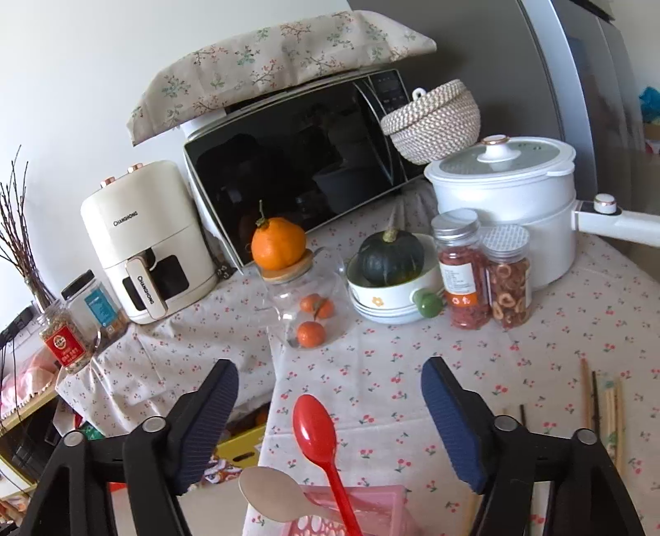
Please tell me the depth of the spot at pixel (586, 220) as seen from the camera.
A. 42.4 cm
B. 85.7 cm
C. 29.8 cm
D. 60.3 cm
C
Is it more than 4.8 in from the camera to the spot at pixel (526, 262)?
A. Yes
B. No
A
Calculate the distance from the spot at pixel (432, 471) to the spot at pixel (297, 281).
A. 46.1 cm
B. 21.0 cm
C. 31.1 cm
C
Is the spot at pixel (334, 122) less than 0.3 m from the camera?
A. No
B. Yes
A
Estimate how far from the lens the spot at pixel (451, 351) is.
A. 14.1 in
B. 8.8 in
A
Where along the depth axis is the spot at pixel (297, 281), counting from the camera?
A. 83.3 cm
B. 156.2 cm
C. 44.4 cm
C
